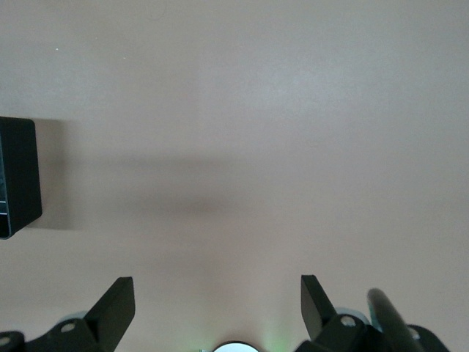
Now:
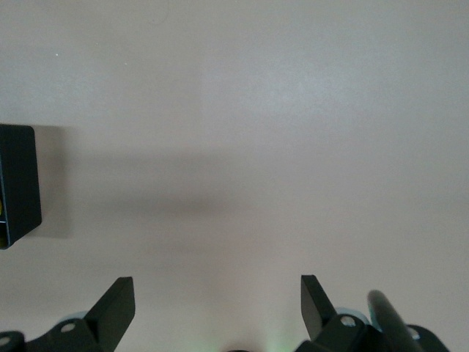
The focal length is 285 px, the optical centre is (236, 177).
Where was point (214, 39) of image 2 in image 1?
[211, 34]
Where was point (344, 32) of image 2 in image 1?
[338, 27]
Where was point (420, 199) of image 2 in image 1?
[413, 191]
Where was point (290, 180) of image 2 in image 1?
[286, 172]
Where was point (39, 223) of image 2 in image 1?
[40, 215]
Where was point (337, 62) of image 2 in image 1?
[331, 57]
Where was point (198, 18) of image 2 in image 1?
[196, 13]
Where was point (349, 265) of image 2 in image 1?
[343, 256]
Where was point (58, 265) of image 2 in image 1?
[58, 256]
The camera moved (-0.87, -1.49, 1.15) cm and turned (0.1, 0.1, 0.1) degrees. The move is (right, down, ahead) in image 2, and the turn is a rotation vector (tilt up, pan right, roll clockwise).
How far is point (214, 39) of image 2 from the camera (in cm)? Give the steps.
Same point in image 1: (211, 34)
Lens distortion: small
With the camera's turn undone = (211, 34) rotated by (-0.1, -0.1, -0.1) degrees = (210, 35)
Disparity in x = 210 - 214 = -4 px, too small to triangulate
Estimated depth ≈ 54.6 cm
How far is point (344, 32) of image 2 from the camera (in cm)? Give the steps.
Same point in image 1: (338, 27)
Lens distortion: small
With the camera's turn undone = (338, 27) rotated by (-0.1, -0.1, -0.1) degrees = (337, 28)
Disparity in x = 337 - 344 = -7 px, too small to triangulate
Estimated depth ≈ 53.5 cm
